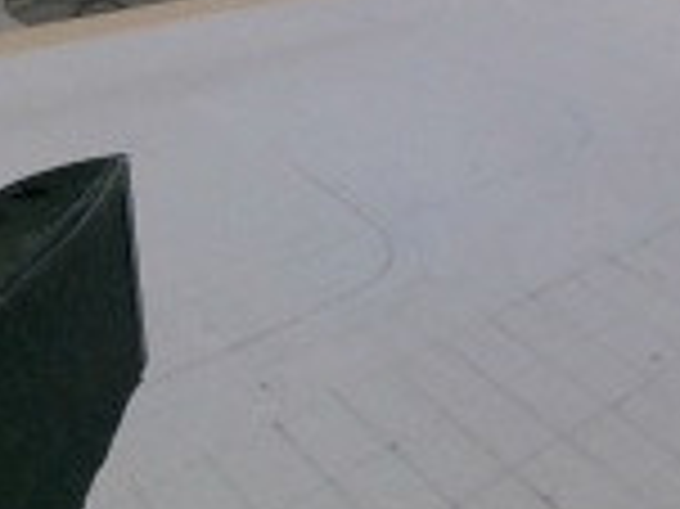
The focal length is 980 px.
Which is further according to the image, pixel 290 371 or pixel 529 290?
pixel 529 290

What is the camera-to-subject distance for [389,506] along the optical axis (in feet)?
0.79

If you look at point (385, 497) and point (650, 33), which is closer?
point (385, 497)

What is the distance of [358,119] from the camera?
409 millimetres

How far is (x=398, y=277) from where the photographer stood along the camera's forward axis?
0.32m

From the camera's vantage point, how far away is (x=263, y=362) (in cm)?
28.1

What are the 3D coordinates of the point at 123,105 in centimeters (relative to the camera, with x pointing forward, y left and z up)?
(40.9, 8.9, 6.2)

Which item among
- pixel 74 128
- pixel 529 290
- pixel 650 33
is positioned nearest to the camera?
pixel 529 290

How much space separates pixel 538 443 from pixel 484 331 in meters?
0.05

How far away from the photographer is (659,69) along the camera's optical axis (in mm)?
476

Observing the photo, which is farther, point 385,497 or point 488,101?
point 488,101

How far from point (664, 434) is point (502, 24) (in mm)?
305

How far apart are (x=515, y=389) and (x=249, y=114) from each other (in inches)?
7.32

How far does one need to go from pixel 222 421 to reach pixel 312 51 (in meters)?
0.25

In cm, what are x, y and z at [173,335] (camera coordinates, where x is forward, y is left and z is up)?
(28.9, 4.7, -2.3)

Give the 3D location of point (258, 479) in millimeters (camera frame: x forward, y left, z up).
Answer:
(246, 19, -54)

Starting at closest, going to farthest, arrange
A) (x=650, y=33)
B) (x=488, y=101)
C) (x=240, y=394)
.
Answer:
(x=240, y=394) → (x=488, y=101) → (x=650, y=33)

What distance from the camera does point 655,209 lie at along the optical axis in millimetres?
361

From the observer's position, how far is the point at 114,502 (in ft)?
0.78

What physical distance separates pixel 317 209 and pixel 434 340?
0.08 m

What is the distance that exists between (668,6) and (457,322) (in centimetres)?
34.7

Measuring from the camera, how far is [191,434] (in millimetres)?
257

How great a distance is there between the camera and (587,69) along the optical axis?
471mm
